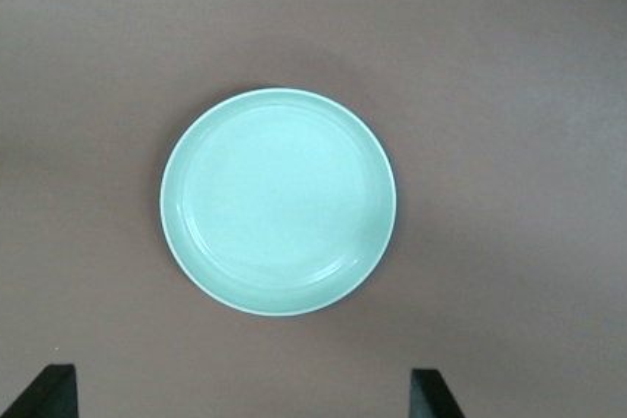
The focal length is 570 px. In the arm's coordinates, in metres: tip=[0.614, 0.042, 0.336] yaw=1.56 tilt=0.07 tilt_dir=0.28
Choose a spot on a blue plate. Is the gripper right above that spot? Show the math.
Blue plate: pixel (276, 200)
Spot straight below the gripper: (261, 174)
Error right in the image ~ 0.012 m
Error up in the image ~ -0.025 m
Image right, in the arm's axes = (cos(yaw), sin(yaw)) = (cos(1.56), sin(1.56)) = (0.011, 1.000)
Image up, in the arm's axes = (-sin(yaw), cos(yaw)) = (-1.000, 0.011)
Move = error right * image right + error up * image up = 0.012 * (0.011, 1.000) + (-0.025) * (-1.000, 0.011) = (0.025, 0.012) m
Target = tip + move = (0.614, 0.042) + (0.025, 0.012) = (0.639, 0.054) m
Distance to move = sqrt(0.025**2 + 0.012**2) = 0.028 m
Lined up (within 0.02 m)? 0.028 >= 0.02, so no
